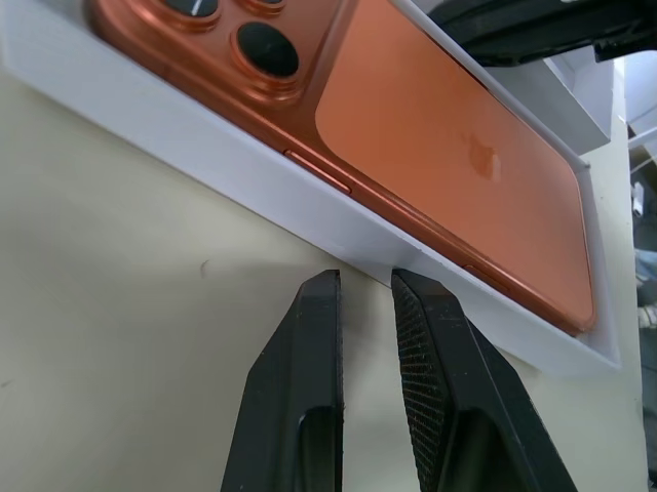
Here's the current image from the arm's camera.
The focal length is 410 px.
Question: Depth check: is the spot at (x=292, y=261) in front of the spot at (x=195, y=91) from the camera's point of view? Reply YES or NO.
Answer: NO

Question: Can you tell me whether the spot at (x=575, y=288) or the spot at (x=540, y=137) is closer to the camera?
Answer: the spot at (x=575, y=288)

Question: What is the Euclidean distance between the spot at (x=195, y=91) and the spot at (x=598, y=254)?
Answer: around 7 inches

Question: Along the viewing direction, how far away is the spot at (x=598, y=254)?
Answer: around 7 inches

